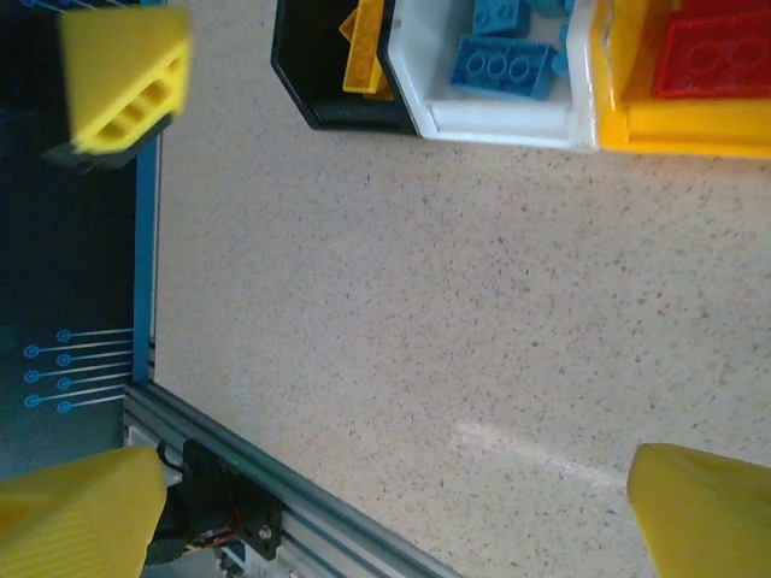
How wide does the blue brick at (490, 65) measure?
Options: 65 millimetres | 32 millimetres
32 millimetres

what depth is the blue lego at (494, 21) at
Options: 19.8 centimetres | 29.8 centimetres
29.8 centimetres

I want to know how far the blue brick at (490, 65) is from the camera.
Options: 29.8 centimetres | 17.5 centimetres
29.8 centimetres

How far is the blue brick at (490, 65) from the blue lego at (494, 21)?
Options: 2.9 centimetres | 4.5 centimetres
2.9 centimetres

